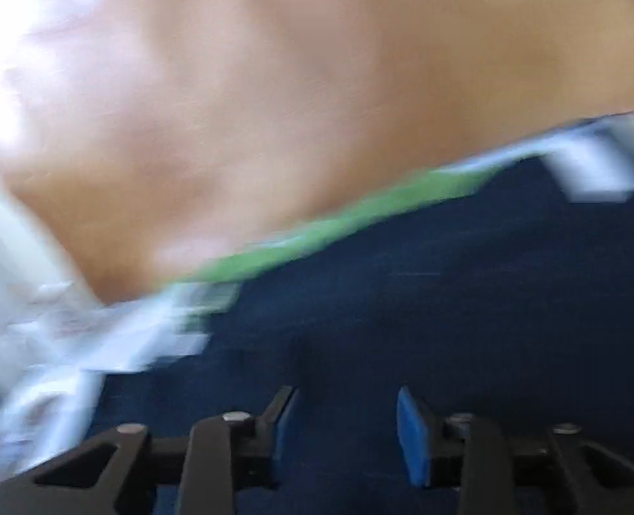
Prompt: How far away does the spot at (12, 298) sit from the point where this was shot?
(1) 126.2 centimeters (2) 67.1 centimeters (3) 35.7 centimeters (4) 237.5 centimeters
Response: (2) 67.1 centimeters

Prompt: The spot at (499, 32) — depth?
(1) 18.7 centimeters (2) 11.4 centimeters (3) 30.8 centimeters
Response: (3) 30.8 centimeters

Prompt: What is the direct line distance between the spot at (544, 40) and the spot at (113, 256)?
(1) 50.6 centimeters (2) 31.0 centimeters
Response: (1) 50.6 centimeters

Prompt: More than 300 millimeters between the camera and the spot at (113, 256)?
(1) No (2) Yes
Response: (2) Yes

